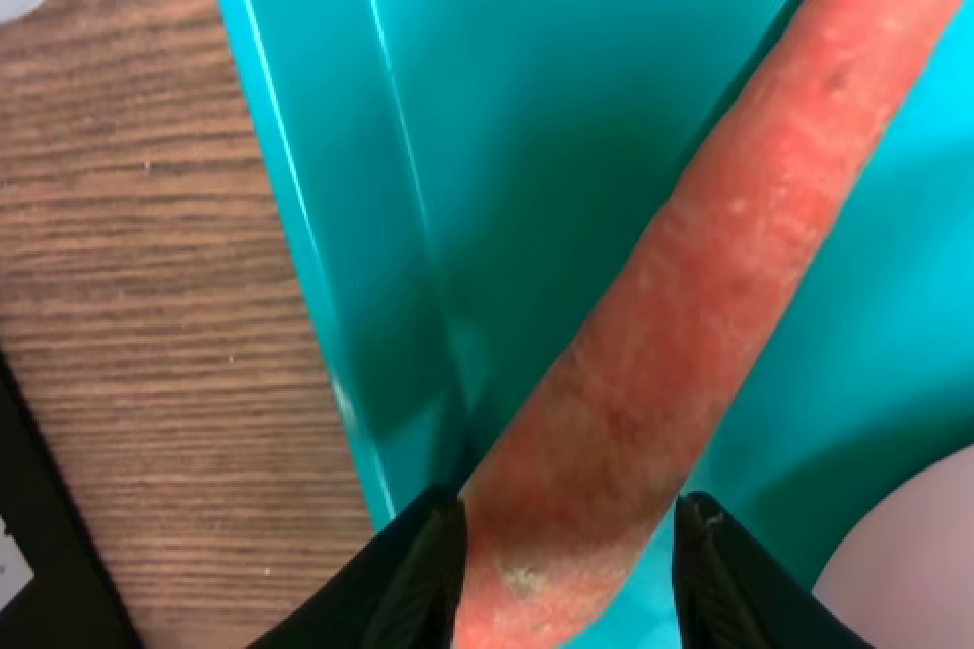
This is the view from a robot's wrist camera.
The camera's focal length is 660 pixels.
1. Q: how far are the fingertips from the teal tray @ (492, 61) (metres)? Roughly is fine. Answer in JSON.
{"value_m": 0.07}
